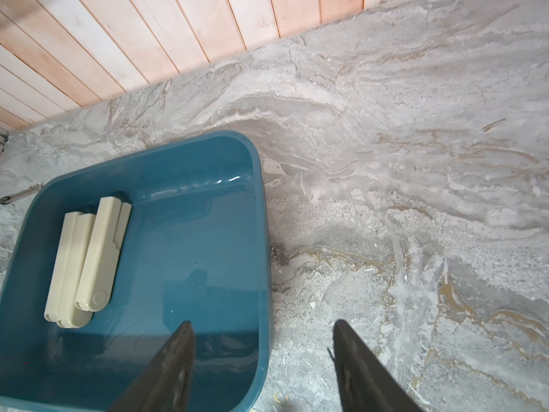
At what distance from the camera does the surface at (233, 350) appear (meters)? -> 0.246 meters.
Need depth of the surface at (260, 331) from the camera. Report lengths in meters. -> 0.178 meters.
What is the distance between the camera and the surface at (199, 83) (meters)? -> 0.400 meters.
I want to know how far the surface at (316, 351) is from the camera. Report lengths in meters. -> 0.228 meters.
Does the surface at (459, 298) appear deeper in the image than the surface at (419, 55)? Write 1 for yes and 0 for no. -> 0
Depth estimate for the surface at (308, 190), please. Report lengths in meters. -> 0.278 meters.
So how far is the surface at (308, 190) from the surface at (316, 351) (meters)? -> 0.158 meters.
